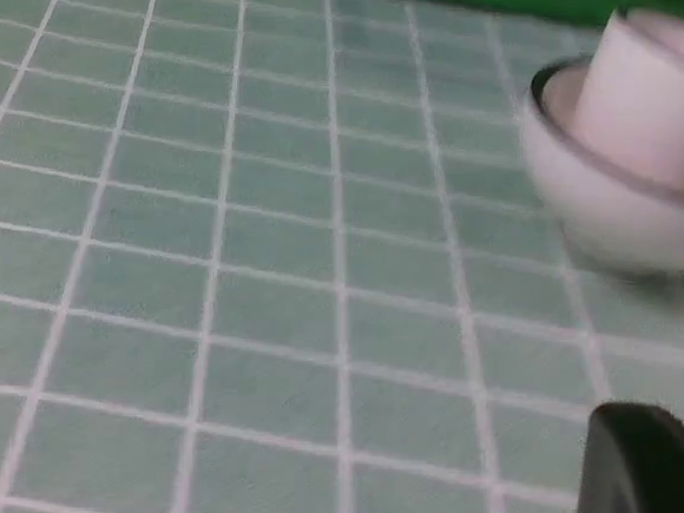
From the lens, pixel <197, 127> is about 44.7 cm away.
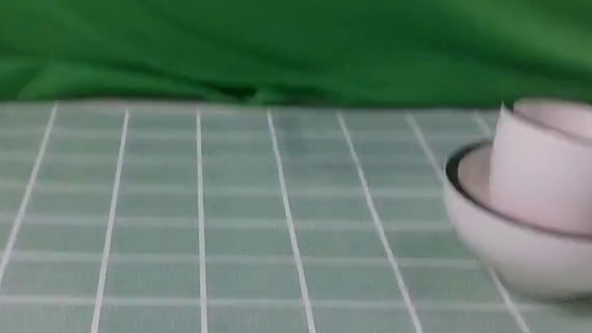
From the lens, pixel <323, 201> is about 52.2 cm away.
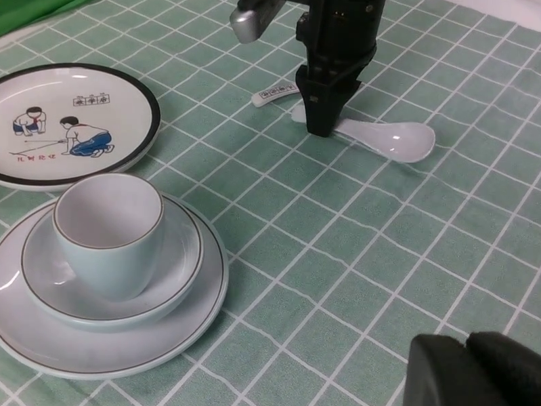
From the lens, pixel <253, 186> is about 55.6 cm away.
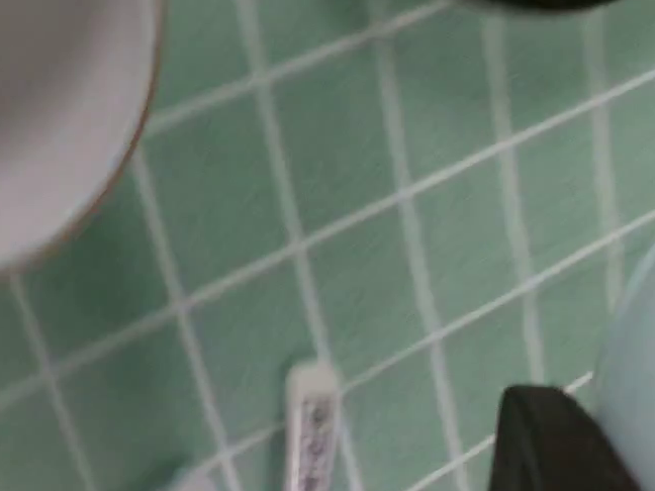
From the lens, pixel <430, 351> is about 28.1 cm away.
